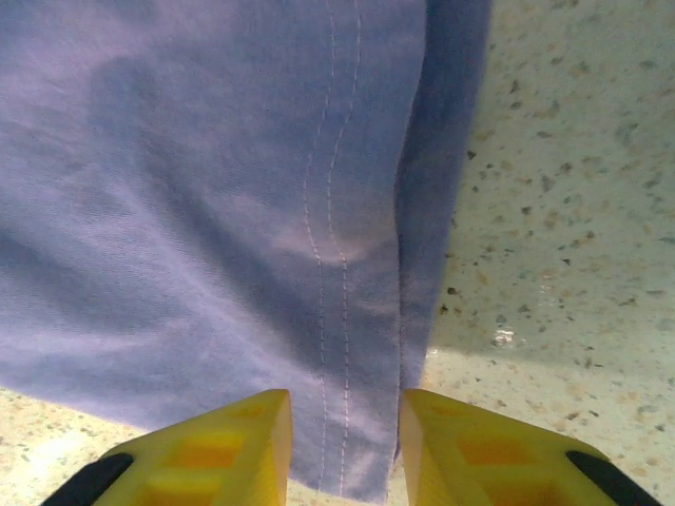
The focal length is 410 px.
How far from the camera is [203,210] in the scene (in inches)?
4.19

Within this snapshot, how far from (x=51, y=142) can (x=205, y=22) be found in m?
0.055

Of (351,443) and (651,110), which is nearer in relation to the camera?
(651,110)

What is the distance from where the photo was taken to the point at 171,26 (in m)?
0.092

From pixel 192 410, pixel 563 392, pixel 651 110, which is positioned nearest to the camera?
pixel 651 110

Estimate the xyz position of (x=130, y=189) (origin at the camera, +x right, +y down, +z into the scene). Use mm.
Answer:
(-54, -18, 107)

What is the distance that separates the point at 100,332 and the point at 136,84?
74 millimetres

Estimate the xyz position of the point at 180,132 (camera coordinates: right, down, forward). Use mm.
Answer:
(-39, -31, 101)

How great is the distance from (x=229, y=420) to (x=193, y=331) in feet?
0.170

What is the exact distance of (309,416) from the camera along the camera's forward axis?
0.122 meters

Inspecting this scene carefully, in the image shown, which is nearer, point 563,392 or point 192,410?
point 563,392

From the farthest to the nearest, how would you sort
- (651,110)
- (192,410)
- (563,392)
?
(192,410)
(563,392)
(651,110)

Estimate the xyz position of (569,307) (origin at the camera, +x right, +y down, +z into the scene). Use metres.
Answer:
(0.055, 0.012, 0.097)

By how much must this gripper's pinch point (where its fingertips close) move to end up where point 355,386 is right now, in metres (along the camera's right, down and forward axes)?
(0.003, 0.001, 0.022)

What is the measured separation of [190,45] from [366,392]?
0.098 meters

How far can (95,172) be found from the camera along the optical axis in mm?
109

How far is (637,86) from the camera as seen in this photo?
0.261 ft

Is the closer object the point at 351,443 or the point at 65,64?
the point at 65,64

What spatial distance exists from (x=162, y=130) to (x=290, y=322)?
2.31 inches

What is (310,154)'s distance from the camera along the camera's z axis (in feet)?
0.316

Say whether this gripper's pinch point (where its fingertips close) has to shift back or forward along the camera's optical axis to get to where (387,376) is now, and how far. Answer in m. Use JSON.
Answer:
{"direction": "forward", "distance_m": 0.019}

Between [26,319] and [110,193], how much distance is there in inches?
2.09

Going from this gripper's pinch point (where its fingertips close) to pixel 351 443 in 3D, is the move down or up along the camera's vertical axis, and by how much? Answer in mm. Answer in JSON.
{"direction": "down", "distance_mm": 20}

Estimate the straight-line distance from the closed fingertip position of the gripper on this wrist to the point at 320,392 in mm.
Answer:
26

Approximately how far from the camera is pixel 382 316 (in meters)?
0.107

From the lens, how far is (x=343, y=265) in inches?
4.13

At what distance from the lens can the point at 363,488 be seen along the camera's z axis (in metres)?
0.126
